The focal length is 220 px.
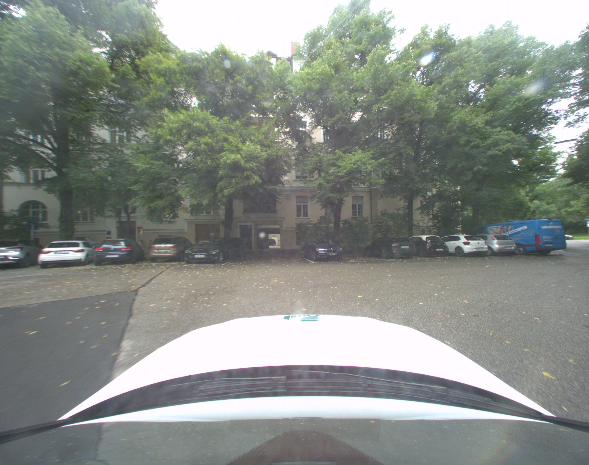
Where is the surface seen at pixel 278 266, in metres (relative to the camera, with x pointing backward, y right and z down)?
(-10.55, -0.98, 1.65)

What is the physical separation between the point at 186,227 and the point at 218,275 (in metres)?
16.3

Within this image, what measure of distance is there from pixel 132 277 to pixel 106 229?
18439 mm

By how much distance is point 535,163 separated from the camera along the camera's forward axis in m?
28.4

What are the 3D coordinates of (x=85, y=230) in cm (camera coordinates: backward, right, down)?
(-2137, -2064, -10)

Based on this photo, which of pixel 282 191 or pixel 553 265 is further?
pixel 282 191

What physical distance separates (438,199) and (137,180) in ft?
74.2

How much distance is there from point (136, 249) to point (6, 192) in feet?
64.4

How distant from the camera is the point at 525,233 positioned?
1442cm

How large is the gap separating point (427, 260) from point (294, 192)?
15027 millimetres

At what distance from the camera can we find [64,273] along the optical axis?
9.37m

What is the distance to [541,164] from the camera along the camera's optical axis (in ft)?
93.1

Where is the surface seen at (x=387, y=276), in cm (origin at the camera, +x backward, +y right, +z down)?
(-745, 300, 151)

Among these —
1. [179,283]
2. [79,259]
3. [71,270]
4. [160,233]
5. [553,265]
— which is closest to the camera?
[179,283]

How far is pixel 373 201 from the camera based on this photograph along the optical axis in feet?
80.3

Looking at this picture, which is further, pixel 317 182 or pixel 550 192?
pixel 550 192

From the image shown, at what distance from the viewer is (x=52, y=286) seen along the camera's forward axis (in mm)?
6913

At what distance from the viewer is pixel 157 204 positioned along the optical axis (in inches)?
459

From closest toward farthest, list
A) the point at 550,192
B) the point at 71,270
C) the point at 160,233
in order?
the point at 71,270 < the point at 160,233 < the point at 550,192

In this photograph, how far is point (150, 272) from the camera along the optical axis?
9.16 metres

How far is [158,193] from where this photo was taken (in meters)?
11.9

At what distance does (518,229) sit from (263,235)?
26.3 meters

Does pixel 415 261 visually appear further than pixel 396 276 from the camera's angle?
Yes
